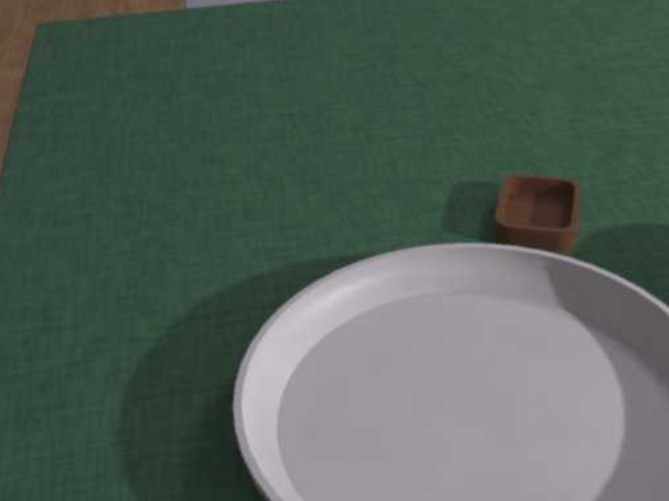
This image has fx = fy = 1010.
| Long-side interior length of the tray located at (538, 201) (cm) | 6.3 |
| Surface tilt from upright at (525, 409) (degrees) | 90 |
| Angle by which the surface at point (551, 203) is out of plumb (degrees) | 90 |
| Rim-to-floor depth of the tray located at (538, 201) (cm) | 1.3 |
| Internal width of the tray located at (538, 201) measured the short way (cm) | 4.7 |
